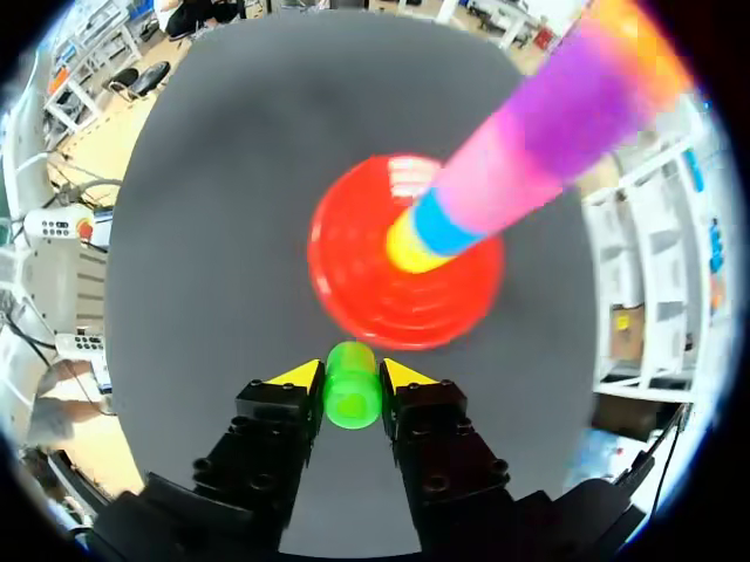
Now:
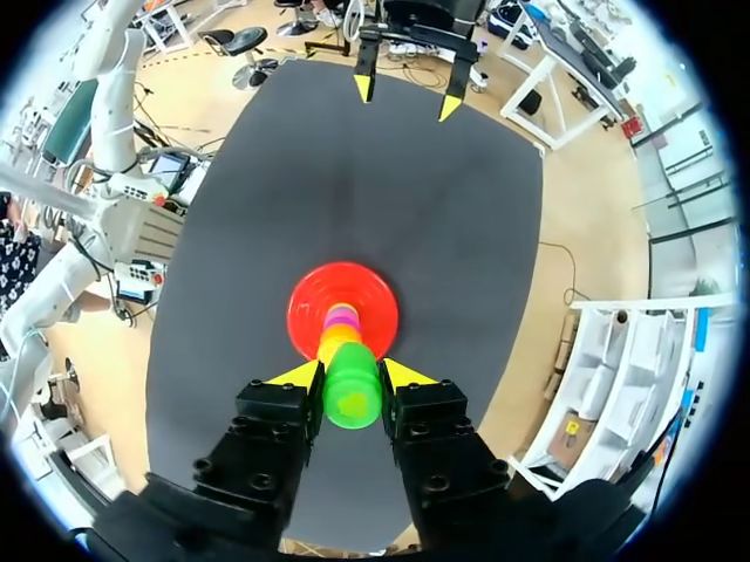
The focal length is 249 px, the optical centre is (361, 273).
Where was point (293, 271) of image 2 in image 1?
[288, 210]
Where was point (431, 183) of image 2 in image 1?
[421, 71]
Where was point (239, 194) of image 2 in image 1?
[175, 156]
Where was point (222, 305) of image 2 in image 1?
[185, 325]
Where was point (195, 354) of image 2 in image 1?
[179, 430]
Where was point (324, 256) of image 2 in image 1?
[330, 171]
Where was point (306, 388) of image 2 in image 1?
on the gripper
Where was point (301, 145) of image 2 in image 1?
[246, 78]
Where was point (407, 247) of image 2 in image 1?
[437, 131]
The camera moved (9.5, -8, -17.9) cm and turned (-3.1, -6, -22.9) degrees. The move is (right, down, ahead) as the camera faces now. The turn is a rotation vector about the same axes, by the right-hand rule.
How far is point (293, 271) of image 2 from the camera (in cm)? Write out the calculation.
Match in image 1: (288, 210)
Lens distortion: small
With the camera's turn undone = (288, 210) rotated by (3.1, 6, 22.9) degrees = (346, 179)
Shift in y = 179 - 271 = -92 px
Pixels from centre = 179 - 273 = -94 px
Depth = (focal length · move down - pixels from centre · move ahead) / shift = (249 · (-8) - (-94) · (-17.9)) / (-92) = (-1992 - 1682.6) / (-92) = -3674.6 / (-92) = 39.9 cm
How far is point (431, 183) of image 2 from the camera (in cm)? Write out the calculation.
Match in image 1: (421, 71)
Lens distortion: too large to triangulate
Depth ≈ 40.7 cm
